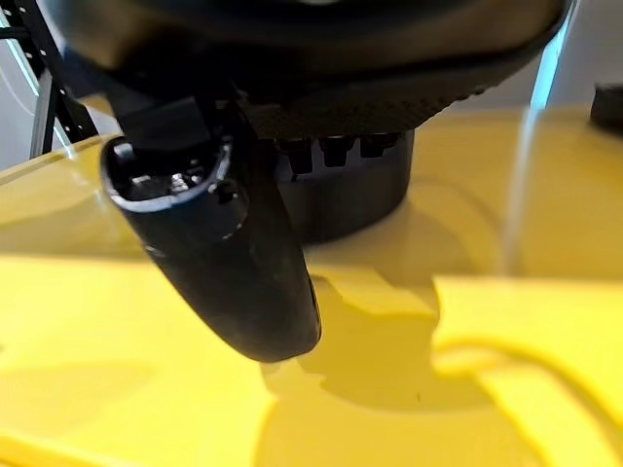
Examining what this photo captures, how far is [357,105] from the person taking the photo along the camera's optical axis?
62 mm

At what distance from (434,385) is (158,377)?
0.354ft

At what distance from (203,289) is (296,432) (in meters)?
0.067

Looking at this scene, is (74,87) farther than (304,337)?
No

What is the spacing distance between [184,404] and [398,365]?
8.3 cm

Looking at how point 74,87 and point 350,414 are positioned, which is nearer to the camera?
point 74,87

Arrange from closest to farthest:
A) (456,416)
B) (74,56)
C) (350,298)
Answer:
(74,56) → (456,416) → (350,298)

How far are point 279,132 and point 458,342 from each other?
0.353ft

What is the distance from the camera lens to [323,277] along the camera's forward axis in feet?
0.479

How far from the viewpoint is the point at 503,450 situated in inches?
3.49

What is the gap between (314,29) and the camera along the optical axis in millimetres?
47

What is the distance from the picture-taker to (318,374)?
0.371 feet

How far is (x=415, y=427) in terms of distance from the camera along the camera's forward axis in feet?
0.316

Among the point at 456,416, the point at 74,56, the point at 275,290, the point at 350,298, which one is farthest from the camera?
the point at 350,298

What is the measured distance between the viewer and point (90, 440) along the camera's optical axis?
10.6cm

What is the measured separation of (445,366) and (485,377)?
0.53 inches

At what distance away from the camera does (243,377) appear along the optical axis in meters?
0.115

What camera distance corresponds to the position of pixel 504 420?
9.5 centimetres

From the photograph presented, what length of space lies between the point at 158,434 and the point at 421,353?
0.334 ft

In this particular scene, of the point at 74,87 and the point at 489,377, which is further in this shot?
the point at 489,377

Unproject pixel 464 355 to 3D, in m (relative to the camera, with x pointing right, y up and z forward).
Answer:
(0.061, -0.044, 0.116)

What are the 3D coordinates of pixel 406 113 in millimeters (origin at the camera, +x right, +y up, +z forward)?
(21, 29, 65)

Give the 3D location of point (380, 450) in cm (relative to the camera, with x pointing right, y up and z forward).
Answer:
(2.2, -6.5, 9.2)
